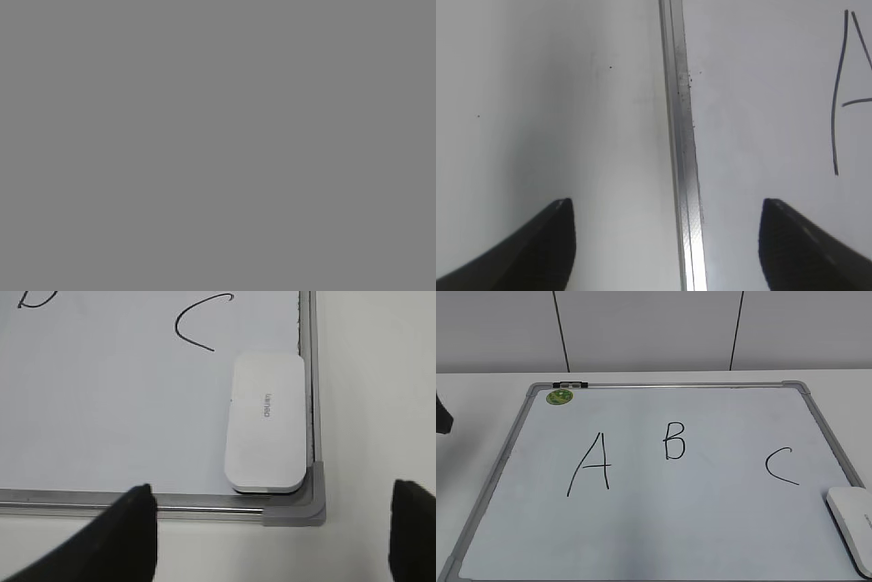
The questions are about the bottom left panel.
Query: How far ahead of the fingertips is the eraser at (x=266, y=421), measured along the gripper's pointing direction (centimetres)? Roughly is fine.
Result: Around 22 cm to go.
